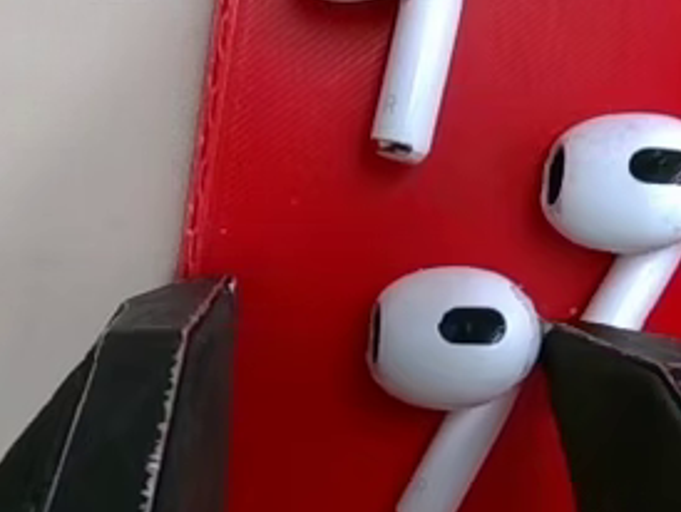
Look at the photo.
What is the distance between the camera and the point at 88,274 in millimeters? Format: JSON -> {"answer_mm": 106}
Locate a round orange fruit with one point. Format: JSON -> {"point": null}
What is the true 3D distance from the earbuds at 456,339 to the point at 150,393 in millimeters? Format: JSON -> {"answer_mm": 33}
